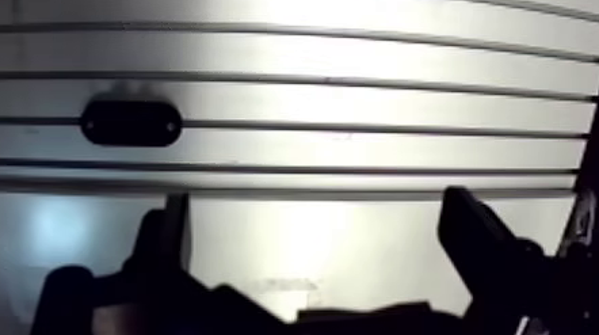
I need the actual distance from pixel (245, 276) to pixel (407, 158), not the on-screen one.
a) 232 mm
b) 121 mm
a)
how far is it pixel (194, 167) to pixel (313, 106)
a) 141 mm
b) 65 mm
a)
the depth at pixel (245, 276)?
a) 287 mm
b) 135 mm
c) 610 mm
d) 64 mm
c)
Please compute the straight-line distance between pixel (113, 99) and pixel (221, 183).
a) 146 mm
b) 255 mm
c) 84 mm
a)
Estimate the distance between the camera and pixel (221, 183).
a) 269 mm
b) 555 mm
c) 131 mm
d) 1146 mm
b)
Does the gap between the lens and pixel (194, 167) exceed 270 mm?
a) No
b) Yes
b)
Tell me how far into the scene pixel (224, 201) sits, measured from the camera.
a) 554 mm
b) 360 mm
a)
Given pixel (113, 99) and pixel (407, 158), return the one farther from the camera.
a) pixel (113, 99)
b) pixel (407, 158)
b)
